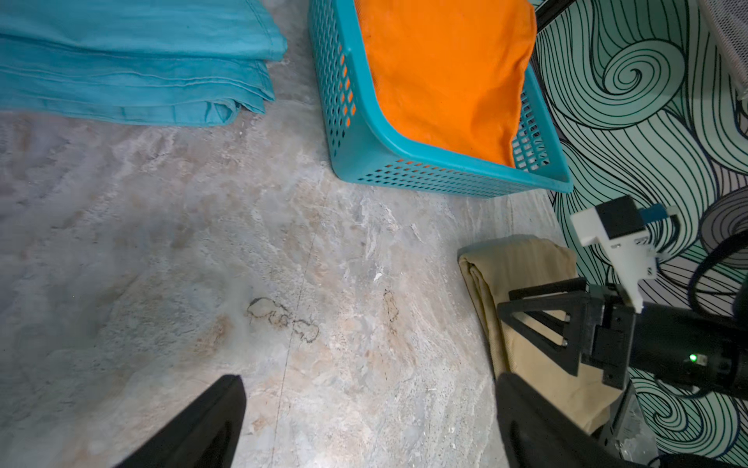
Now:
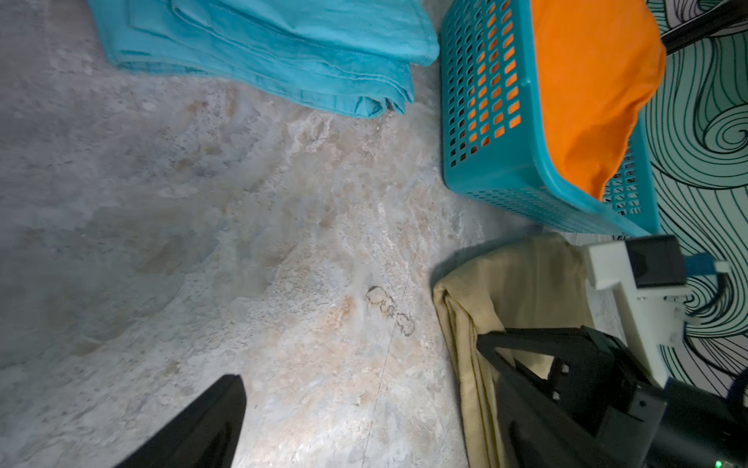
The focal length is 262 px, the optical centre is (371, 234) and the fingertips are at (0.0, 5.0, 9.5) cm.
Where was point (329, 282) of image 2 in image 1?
[192, 307]
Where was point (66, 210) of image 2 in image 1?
out of view
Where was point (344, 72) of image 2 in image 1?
[167, 80]
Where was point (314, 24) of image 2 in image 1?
[107, 34]
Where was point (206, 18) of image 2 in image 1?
out of view
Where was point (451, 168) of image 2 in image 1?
[335, 158]
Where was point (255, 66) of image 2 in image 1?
[34, 88]
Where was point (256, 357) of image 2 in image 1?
[91, 413]
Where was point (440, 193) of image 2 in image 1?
[332, 186]
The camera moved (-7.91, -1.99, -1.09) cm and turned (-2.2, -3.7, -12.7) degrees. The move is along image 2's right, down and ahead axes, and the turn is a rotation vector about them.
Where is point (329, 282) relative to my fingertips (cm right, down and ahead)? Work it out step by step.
In image 1: (192, 307)
Lens distortion: small
Corrected for the turn = (192, 307) rotated by (2.2, 3.7, 12.7) degrees = (207, 256)
Disparity in x = 207 − 329 = -122 px
Pixels from centre = 207 − 371 = -164 px
Depth = (focal length × move right − pixels from centre × move ahead) ÷ disparity = (262 × (-7.91) − (-164) × (-1.09)) ÷ (-122) = (-2072.42 − 178.76) ÷ (-122) = -2251.18 ÷ (-122) = 18.5 cm
Right of the camera ≈ -2.9 cm
Down from the camera ≈ 3.2 cm
Offset = (right, down, depth) − fingertips = (-2.9, 3.2, 18.5) − (0.0, 5.0, 9.5) = (-2.9, -1.8, 9.0) cm
Between the fingers? no
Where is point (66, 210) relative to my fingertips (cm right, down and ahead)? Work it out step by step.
In image 1: out of view, so can't triangulate
Estimated depth ≈ 11.9 cm
Right of the camera = (x − centre x) × depth ÷ focal length = (66 − 371) × 11.9 ÷ 262 = -13.9 cm
Down from the camera = (y − centre y) × depth ÷ focal length = (210 − 234) × 11.9 ÷ 262 = -1.1 cm
Offset = (right, down, depth) − fingertips = (-13.9, -1.1, 11.9) − (0.0, 5.0, 9.5) = (-13.9, -6.1, 2.4) cm
Between the fingers? no
